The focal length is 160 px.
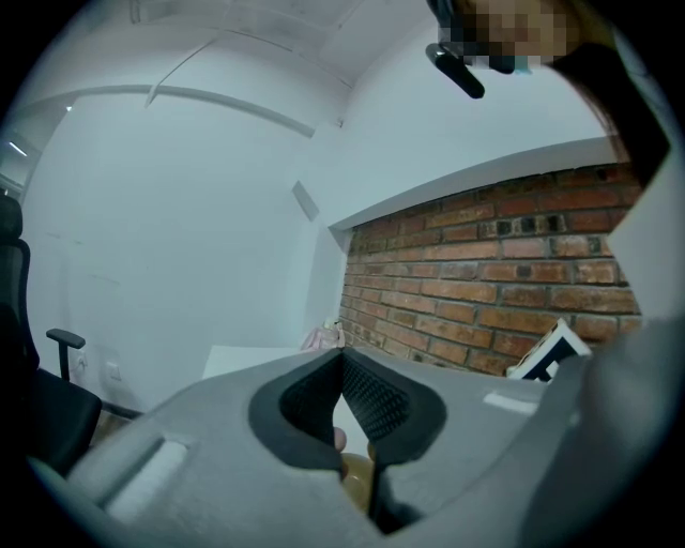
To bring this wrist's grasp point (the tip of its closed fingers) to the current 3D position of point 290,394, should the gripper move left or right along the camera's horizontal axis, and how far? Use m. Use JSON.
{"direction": "left", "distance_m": 0.031}

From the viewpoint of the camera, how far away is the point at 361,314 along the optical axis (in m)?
0.74

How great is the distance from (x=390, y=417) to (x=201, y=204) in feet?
3.41

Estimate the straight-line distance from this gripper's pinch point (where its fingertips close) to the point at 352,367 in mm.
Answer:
20

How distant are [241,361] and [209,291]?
40.9 centimetres

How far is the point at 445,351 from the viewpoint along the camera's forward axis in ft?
1.29

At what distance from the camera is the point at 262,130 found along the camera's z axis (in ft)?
2.54

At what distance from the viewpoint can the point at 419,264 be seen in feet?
1.75

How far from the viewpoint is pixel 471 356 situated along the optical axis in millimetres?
329

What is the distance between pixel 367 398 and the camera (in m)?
0.08

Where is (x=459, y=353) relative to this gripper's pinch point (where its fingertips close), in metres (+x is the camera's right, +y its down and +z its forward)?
(0.311, 0.172, 0.247)

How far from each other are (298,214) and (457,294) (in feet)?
2.95

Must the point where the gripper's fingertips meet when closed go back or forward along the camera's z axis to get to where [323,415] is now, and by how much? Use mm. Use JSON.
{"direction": "back", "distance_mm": 30}

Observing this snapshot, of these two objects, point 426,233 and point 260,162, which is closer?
point 426,233

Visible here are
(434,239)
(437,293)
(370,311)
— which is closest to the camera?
(437,293)

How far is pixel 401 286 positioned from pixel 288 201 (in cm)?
78.8

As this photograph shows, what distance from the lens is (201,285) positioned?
0.65 m

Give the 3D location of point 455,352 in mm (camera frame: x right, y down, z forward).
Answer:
(313, 226, 368)

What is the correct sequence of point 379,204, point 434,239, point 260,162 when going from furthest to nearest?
point 260,162
point 379,204
point 434,239

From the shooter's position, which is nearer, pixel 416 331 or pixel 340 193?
pixel 416 331

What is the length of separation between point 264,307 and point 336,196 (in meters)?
0.72

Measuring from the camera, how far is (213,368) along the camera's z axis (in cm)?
40.4

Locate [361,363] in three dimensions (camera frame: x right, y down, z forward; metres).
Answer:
(0.010, 0.053, 0.085)

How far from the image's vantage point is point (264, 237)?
2.714 feet

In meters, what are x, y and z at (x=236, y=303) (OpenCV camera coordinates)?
(-0.553, 0.165, 0.739)

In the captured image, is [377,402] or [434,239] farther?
[434,239]

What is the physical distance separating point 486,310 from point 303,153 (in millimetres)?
1252
